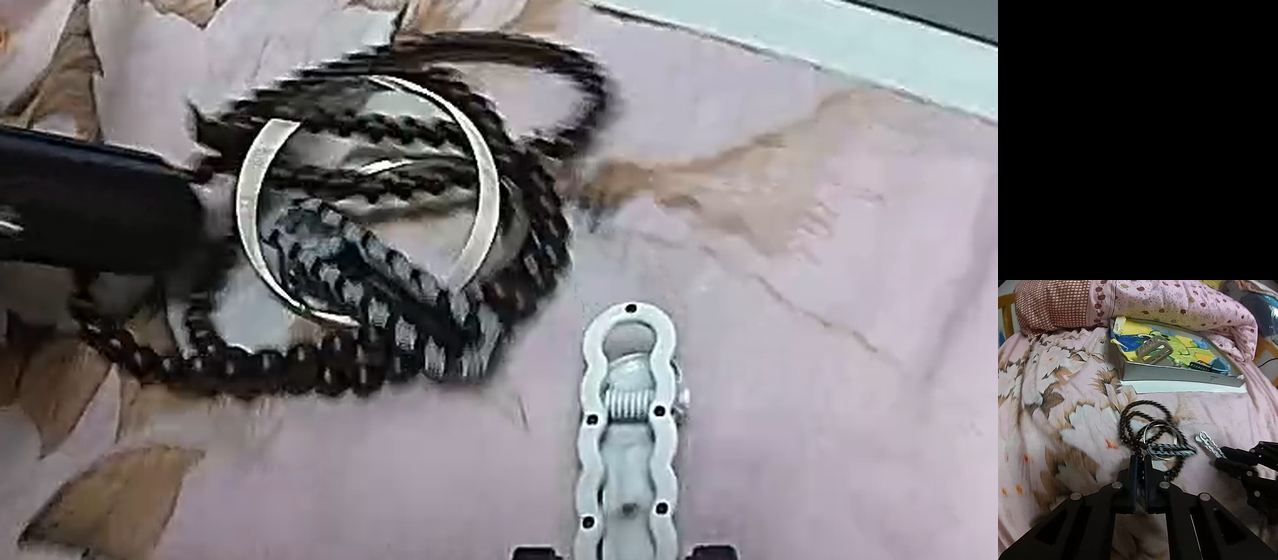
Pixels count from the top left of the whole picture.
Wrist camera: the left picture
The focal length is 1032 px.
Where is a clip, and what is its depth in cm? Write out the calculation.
Pixel: (631, 508)
Edges: (574, 513), (678, 513)
Size in the image = 678 - 574 = 104 px
Actual size ≈ 1.4 cm
Depth = focal length × actual size / size in the image = 1032 × 1.4 / 104 = 13.9 cm
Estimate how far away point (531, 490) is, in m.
0.143
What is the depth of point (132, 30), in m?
0.225
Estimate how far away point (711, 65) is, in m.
0.206
